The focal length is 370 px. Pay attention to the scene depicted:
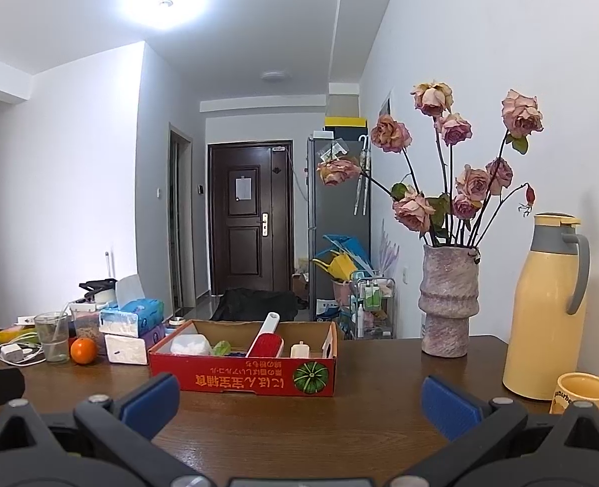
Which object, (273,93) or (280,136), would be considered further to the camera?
(280,136)

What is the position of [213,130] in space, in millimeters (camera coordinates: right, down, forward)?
(-1184, -1602, 4959)

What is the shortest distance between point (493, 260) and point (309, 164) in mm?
2467

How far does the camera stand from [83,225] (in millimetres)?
2856

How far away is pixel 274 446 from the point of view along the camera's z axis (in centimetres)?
43.4

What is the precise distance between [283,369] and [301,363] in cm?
3.2

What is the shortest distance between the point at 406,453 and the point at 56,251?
3408mm

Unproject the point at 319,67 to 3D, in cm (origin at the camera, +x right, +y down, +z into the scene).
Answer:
(20.5, -192.7, 375.3)

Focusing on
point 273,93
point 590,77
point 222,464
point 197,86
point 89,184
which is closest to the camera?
point 222,464

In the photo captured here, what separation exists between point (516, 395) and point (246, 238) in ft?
15.370

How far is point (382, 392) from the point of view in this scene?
1.938 feet

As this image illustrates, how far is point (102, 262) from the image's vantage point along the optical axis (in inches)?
113.10

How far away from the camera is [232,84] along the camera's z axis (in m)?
4.218

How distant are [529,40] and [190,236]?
410.6 cm

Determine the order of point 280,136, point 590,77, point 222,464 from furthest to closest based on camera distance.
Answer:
point 280,136 → point 590,77 → point 222,464

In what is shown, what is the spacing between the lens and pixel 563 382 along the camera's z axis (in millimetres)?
410

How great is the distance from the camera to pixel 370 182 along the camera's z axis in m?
3.293

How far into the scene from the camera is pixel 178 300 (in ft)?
13.154

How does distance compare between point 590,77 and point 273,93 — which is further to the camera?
point 273,93

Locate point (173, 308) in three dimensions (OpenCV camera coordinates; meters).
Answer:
(-1.341, 0.671, 3.755)

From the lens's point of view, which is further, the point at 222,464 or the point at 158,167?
the point at 158,167

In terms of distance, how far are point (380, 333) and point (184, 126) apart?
3.284 meters

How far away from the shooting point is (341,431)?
1.529 ft
